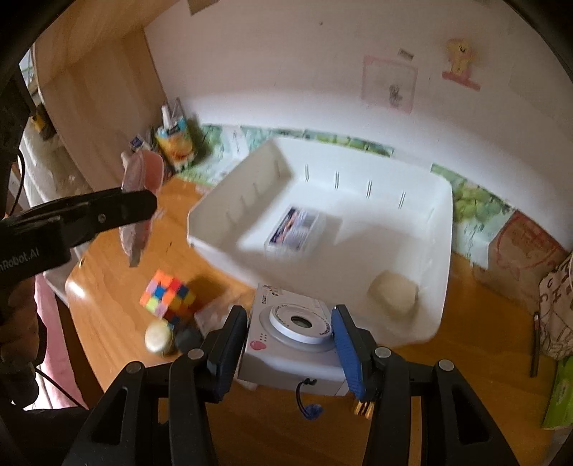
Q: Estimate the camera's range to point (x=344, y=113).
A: approximately 28.0 centimetres
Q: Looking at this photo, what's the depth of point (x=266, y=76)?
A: approximately 28.3 centimetres
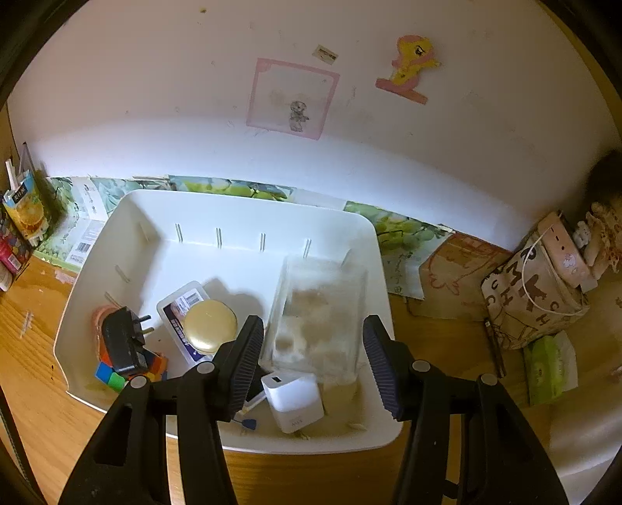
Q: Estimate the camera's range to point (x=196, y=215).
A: approximately 27.2 centimetres
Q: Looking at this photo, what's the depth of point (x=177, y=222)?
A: approximately 27.7 centimetres
